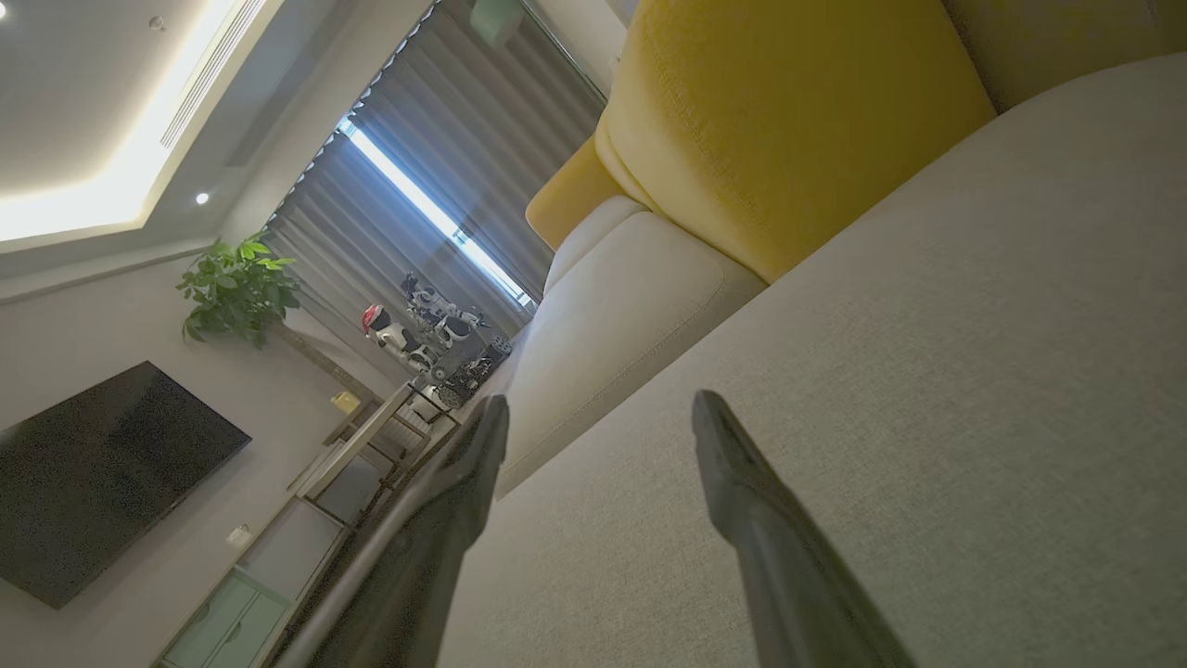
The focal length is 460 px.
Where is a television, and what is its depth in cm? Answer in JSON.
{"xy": [105, 460], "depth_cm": 211.7}
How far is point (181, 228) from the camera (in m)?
3.325
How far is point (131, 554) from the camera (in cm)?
202.9
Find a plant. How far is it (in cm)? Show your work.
Location: (241, 289)
Endpoints: (232, 248), (245, 340)
Apparent span = √((245 - 232)² + (340 - 248)²) = 93 px
Actual span ≈ 65.3 cm
Depth = focal length · actual span / apparent span = 460 · 65.3 / 93 = 323.0 cm
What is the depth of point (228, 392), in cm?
296.1
